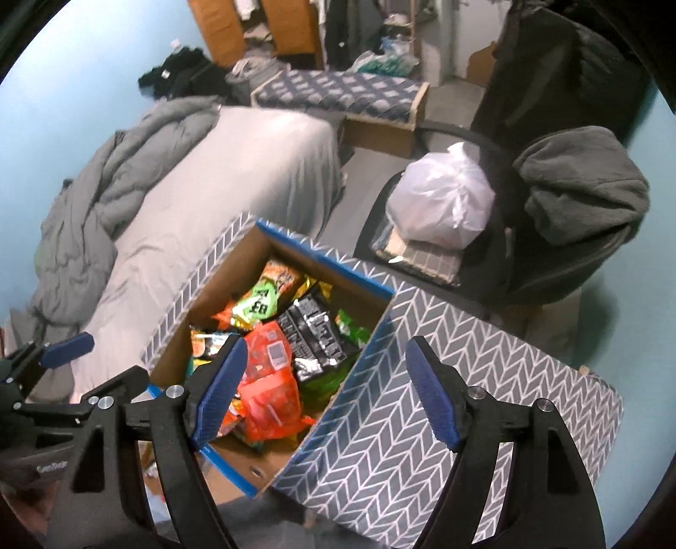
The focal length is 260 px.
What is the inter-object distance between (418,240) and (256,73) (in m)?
1.783

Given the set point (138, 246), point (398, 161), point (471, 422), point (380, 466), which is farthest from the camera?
point (398, 161)

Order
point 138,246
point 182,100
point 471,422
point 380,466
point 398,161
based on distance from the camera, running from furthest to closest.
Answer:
point 398,161 > point 182,100 > point 138,246 > point 380,466 > point 471,422

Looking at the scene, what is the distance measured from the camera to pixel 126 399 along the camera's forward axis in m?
0.103

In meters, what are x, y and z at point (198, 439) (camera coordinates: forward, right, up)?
(0.066, -0.043, -0.056)

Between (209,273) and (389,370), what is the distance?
1.235 ft

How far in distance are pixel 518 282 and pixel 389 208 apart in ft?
1.240

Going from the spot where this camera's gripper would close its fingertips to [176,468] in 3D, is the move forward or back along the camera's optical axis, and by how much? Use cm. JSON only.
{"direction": "back", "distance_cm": 8.1}

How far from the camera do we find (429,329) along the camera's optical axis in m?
0.372

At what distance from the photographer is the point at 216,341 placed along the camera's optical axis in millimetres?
308

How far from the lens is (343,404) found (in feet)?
1.138

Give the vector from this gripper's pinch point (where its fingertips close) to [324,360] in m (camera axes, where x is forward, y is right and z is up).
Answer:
(0.165, -0.004, -0.065)

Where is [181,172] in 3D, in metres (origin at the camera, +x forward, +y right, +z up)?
(1.051, -0.704, 0.486)

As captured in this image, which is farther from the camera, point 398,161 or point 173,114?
point 398,161

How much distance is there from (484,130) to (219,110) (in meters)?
1.409

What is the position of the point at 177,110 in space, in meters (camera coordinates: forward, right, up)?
(1.016, -0.795, 0.865)

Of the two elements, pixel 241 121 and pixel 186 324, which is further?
pixel 241 121

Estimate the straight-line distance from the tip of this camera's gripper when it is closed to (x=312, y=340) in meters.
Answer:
0.182

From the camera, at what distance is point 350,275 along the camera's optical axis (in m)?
0.318

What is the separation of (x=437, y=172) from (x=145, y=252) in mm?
1080

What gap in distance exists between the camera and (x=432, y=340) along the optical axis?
364mm

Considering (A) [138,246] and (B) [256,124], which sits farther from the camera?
(B) [256,124]

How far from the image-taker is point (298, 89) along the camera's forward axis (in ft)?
4.580

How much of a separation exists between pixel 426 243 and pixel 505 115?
1.905ft

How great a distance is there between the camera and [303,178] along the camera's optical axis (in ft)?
3.460

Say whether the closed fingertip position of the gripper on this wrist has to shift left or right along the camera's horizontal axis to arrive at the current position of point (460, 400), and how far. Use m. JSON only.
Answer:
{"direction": "right", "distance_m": 0.047}

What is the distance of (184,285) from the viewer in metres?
0.473
